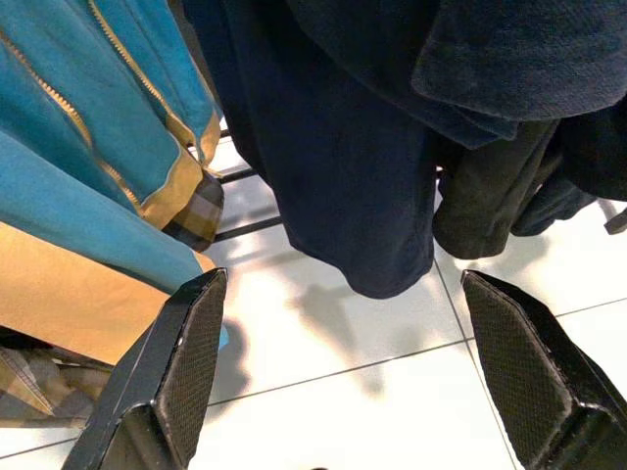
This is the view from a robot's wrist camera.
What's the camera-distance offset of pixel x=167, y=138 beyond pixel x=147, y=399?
~15.0 inches.
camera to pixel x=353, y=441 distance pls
~25.5 inches.
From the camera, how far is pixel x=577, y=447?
~2.7 inches.
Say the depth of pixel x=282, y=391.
~27.4 inches.
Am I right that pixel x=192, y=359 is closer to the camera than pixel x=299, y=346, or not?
Yes.
